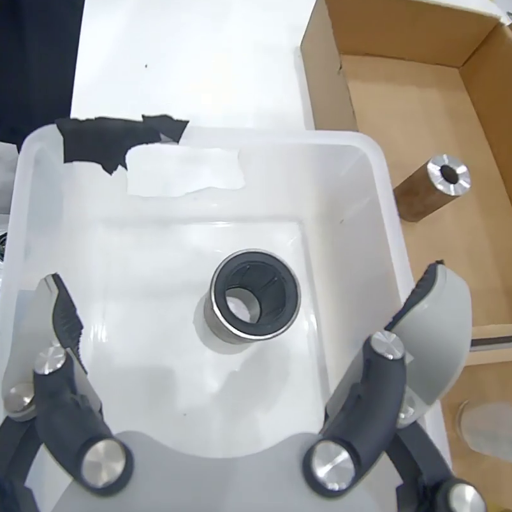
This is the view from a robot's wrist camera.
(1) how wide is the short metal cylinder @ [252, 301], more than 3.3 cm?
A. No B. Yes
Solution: B
